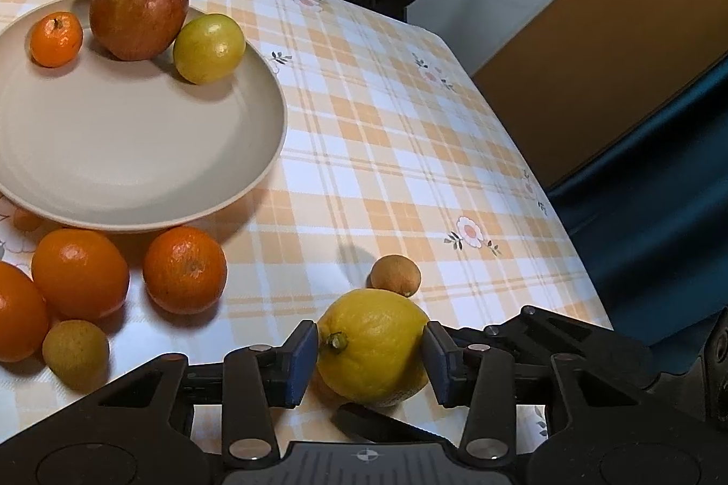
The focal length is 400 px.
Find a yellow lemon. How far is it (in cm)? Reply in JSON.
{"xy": [374, 345], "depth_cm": 14.6}
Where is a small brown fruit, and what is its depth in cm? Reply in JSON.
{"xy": [76, 350], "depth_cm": 11.2}
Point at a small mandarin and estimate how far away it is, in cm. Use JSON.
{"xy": [57, 38], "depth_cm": 15.9}
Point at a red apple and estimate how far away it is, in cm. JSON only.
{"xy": [139, 14], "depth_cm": 18.0}
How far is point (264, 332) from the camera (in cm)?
18.8
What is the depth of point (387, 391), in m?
0.147
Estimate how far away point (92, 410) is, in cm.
6.1
